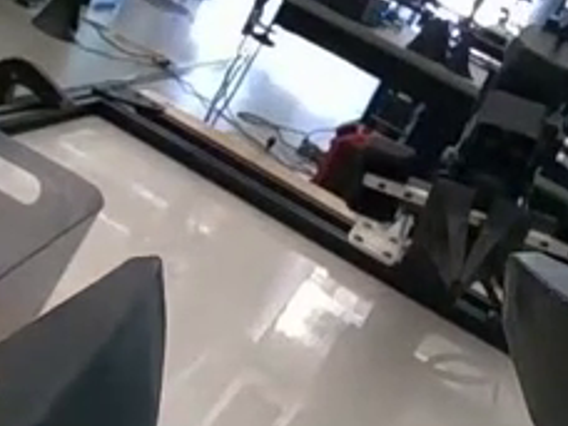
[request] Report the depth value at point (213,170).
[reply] 79.2 cm
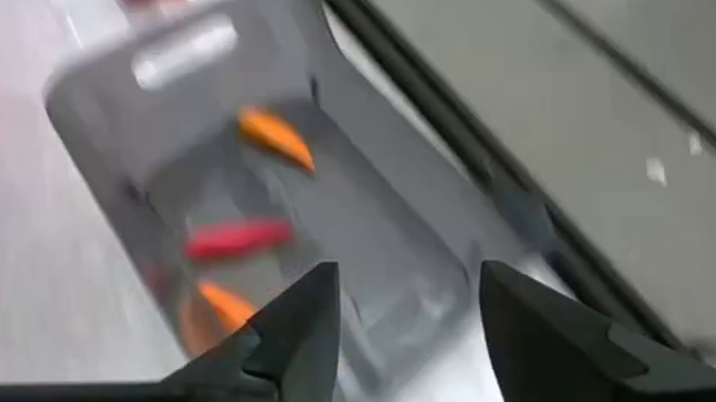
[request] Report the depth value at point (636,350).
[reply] 6.7 cm
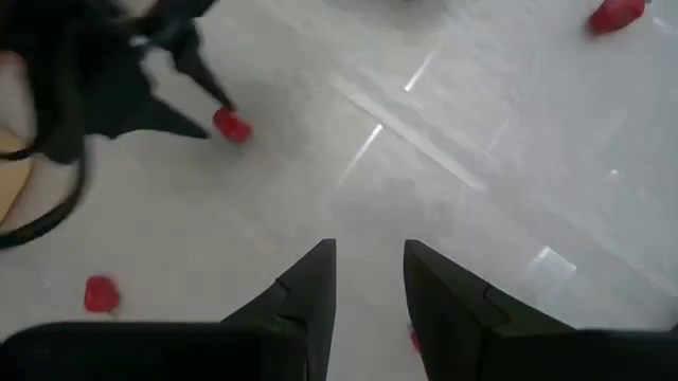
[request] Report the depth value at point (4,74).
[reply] 38.7 cm
